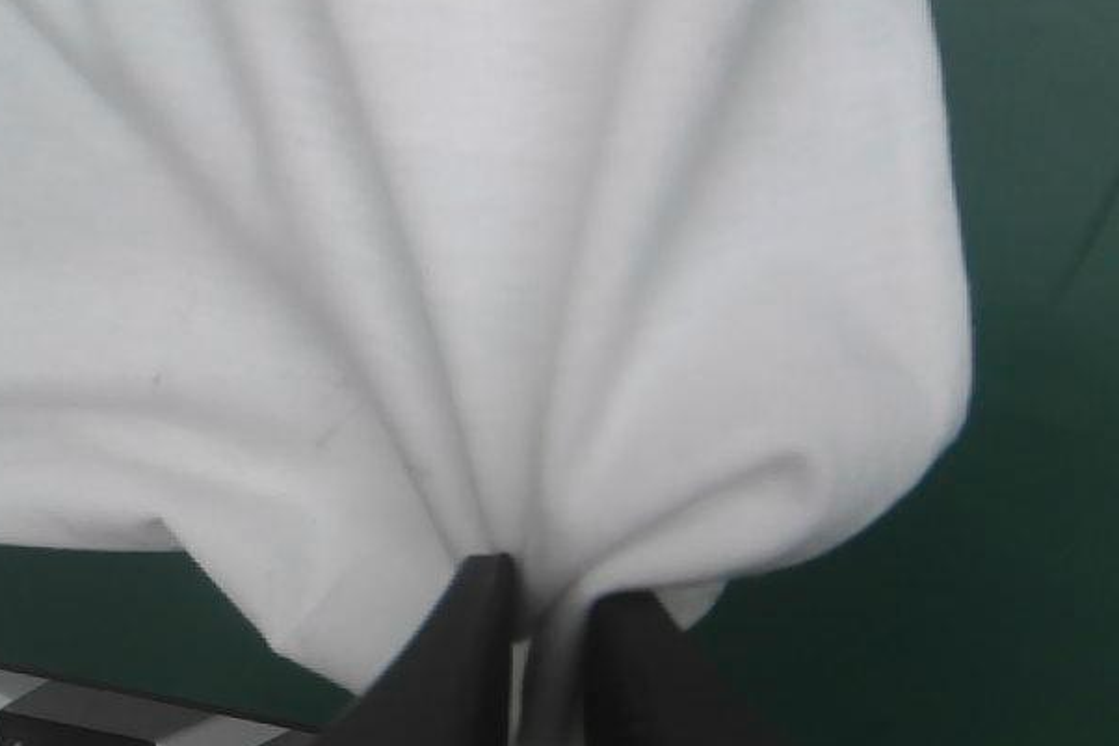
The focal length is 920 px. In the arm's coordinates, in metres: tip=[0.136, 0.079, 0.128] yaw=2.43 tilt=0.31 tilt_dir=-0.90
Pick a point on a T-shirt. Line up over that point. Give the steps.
T-shirt: pixel (463, 259)
Where the gripper would land: (546, 622)
Gap right in the picture ≈ -0.019 m
Gap up in the picture ≈ 0.044 m
Picture right, in the arm's axes = (cos(yaw), sin(yaw)) = (cos(2.43), sin(2.43)) = (-0.757, 0.653)
Picture up, in the arm's axes = (-sin(yaw), cos(yaw)) = (-0.653, -0.757)
Move = gap right × picture right + gap up × picture up = -0.019 × (-0.757, 0.653) + 0.044 × (-0.653, -0.757) = (-0.014, -0.046) m
New position = tip + move = (0.136, 0.079) + (-0.014, -0.046) = (0.122, 0.033) m
Distance to move = √((-0.014)² + (-0.046)²) = 0.048 m
Lined up before the move (within 0.02 m)? 0.048 ≥ 0.02, so no
